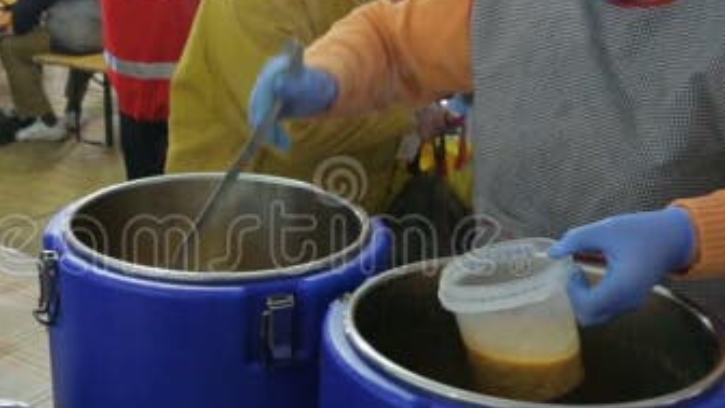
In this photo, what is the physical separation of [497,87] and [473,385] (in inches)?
14.7

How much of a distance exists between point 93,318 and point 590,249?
473mm

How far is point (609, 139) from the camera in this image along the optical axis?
125cm

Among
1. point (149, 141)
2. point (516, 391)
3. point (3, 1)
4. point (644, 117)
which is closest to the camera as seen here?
point (516, 391)

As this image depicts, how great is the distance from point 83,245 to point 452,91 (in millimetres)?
545

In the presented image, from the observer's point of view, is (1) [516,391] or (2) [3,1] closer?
(1) [516,391]

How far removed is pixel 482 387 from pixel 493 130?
0.38m

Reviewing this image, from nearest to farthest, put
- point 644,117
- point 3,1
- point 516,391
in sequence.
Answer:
1. point 516,391
2. point 644,117
3. point 3,1

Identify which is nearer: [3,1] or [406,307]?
[406,307]

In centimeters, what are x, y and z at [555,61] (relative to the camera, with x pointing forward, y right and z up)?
(128, 21, 16)

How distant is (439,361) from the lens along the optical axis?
3.94ft

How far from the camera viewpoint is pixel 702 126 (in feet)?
3.97

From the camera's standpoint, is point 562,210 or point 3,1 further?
point 3,1

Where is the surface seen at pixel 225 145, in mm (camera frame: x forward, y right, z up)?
(2023, -248, 105)

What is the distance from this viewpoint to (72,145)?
5.53m

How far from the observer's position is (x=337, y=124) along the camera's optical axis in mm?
1903

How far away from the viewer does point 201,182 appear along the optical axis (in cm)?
140

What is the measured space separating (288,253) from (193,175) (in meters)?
0.15

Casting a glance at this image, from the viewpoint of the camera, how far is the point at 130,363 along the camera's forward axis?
3.58 ft

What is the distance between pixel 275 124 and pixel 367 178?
725mm

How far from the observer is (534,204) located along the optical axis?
1337 millimetres

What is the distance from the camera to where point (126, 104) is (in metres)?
3.26

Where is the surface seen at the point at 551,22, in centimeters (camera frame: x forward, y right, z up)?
(128, 20, 20)
